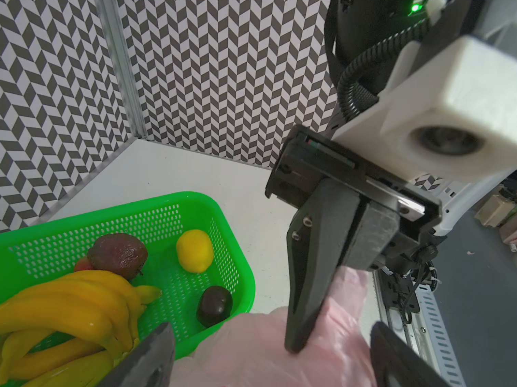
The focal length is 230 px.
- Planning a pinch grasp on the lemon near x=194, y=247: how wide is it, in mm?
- 64 mm
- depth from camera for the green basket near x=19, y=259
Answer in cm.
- 34.8 cm
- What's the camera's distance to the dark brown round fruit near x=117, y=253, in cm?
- 36.8 cm
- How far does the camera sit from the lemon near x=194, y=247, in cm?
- 41.2 cm
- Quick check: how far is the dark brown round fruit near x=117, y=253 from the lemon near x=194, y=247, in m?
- 0.120 m
